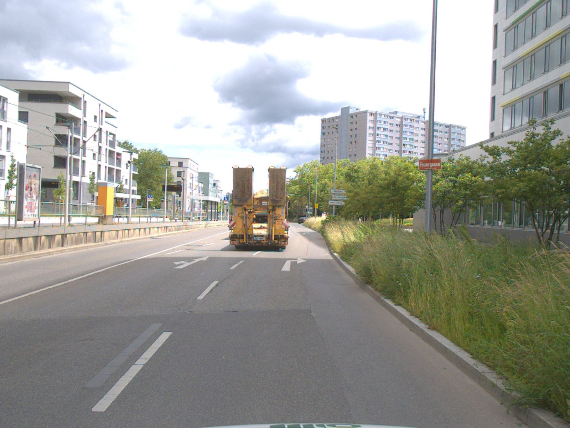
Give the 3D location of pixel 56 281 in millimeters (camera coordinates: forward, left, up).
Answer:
(12859, 5098, -1438)

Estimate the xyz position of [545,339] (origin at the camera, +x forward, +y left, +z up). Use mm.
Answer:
(4172, -1889, -868)

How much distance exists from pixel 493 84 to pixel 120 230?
131 feet

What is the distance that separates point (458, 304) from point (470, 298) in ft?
2.97

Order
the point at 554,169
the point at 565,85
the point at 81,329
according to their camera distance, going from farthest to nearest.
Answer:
1. the point at 565,85
2. the point at 554,169
3. the point at 81,329

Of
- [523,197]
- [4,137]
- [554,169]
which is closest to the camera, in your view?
[554,169]

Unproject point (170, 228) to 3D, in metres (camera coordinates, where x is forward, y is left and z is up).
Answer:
(43.84, 8.75, -1.03)

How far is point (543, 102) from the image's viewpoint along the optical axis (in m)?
44.5

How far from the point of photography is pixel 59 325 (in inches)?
310

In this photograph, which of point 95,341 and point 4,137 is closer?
point 95,341

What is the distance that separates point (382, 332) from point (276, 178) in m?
16.8

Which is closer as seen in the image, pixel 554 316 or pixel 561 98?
pixel 554 316

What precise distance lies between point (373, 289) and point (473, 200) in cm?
1349

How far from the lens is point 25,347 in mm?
6589

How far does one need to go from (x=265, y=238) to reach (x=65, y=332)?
17239 mm

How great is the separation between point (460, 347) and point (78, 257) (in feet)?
52.6

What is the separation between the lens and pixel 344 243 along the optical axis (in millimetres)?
21894

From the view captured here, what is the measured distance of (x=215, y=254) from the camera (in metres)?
22.9

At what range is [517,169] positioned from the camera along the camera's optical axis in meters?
15.4

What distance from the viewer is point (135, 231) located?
3363cm

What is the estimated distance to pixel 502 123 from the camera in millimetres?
52559

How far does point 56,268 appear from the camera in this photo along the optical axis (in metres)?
15.7

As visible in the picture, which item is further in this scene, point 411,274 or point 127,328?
point 411,274
